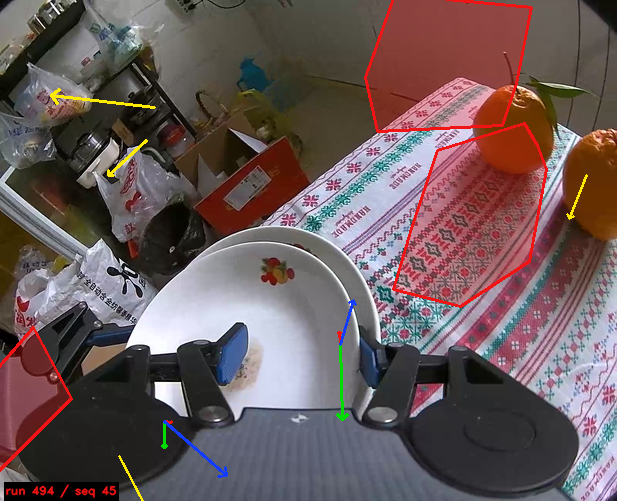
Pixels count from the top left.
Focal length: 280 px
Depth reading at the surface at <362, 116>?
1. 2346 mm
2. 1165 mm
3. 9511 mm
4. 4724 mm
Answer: 2
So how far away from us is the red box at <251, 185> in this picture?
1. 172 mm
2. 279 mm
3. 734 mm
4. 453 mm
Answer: 3
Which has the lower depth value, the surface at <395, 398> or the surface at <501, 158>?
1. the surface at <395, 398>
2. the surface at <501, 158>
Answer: 1
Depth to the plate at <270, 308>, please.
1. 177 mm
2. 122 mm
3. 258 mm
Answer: 1
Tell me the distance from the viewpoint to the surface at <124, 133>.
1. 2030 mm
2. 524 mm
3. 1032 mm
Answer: 3
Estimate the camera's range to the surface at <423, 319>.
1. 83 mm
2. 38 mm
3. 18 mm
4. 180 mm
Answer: 4
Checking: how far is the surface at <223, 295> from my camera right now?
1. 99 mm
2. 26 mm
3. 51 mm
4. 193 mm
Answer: 4
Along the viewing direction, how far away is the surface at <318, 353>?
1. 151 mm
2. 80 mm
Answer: 1
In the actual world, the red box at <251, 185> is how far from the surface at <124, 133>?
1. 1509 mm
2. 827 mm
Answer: 2
